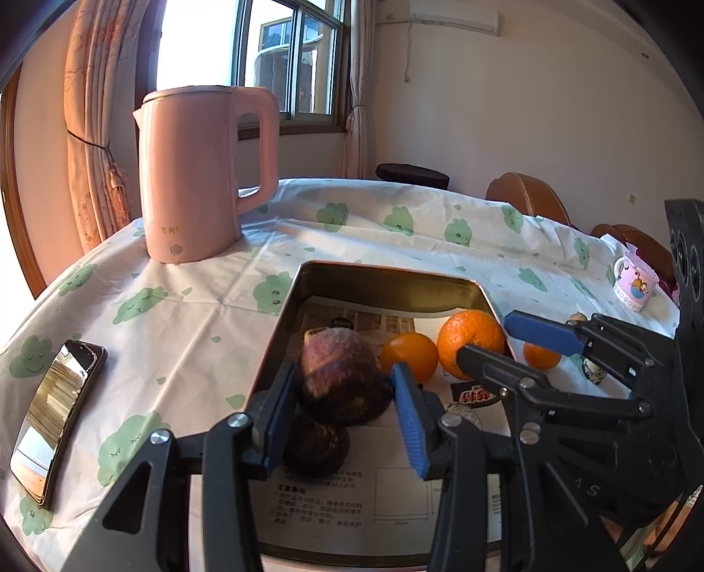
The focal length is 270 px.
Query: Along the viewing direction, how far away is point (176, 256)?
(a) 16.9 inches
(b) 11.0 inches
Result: b
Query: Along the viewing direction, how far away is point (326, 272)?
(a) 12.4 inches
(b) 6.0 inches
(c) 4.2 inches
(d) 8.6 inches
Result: d
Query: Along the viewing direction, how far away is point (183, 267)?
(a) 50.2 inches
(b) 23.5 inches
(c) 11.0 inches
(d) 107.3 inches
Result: c
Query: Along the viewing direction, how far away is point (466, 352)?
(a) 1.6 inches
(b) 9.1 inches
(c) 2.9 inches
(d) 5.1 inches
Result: d
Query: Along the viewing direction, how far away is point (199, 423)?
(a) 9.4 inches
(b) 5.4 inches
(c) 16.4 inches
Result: b
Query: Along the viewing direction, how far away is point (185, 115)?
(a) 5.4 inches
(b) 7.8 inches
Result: b
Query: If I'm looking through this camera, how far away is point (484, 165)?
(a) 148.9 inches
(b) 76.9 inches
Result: b
